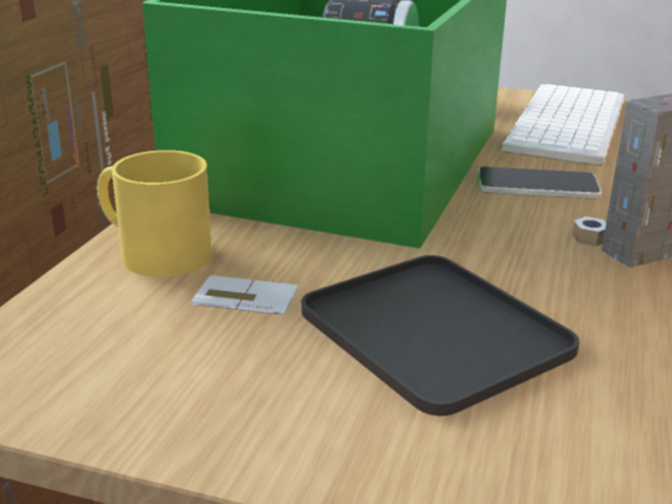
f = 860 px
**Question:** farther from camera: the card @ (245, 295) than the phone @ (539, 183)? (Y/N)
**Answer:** N.

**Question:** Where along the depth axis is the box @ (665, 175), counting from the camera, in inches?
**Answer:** 31.7 inches from the camera.

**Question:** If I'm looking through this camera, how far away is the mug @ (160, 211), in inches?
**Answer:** It's roughly 30.8 inches from the lens.

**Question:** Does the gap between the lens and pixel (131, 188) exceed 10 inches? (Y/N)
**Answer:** Y.

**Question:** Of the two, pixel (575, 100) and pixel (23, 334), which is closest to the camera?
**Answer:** Pretty sure it's pixel (23, 334).

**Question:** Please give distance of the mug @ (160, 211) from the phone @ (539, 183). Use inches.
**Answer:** I get 18.2 inches.

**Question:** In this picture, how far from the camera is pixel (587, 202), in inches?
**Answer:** 38.7 inches from the camera.

